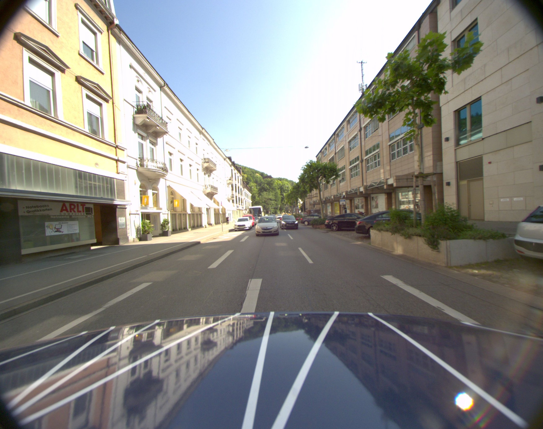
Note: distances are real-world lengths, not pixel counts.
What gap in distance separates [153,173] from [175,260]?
10.2 meters

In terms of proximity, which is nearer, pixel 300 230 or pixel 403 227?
pixel 403 227

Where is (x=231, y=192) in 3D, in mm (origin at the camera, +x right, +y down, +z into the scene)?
(-10205, -5906, 47152)

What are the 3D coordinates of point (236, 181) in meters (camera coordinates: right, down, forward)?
(-10.17, -9.87, 53.54)

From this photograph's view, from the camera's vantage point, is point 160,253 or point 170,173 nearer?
point 160,253

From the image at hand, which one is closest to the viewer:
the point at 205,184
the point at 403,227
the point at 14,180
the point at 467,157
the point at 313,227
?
the point at 403,227

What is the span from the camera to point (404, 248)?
6.46m

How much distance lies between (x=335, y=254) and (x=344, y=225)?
810cm

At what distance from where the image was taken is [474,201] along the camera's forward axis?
12682 millimetres

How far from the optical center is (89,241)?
10296 mm

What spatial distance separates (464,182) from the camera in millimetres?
13357

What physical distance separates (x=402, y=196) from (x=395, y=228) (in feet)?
53.7

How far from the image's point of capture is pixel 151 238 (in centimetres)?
1454

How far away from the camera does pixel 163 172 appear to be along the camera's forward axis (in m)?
17.8

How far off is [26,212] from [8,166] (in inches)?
73.3

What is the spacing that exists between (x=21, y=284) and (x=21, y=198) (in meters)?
3.52

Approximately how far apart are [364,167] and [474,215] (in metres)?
15.2

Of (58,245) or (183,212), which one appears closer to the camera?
(58,245)

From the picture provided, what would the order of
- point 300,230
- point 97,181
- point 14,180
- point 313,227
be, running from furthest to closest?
point 313,227 → point 300,230 → point 97,181 → point 14,180

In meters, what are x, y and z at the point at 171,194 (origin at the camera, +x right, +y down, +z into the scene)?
(-10.63, -2.36, 20.15)

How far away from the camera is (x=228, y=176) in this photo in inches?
1767

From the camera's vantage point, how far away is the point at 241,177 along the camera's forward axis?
205 feet

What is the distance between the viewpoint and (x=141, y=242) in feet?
46.6
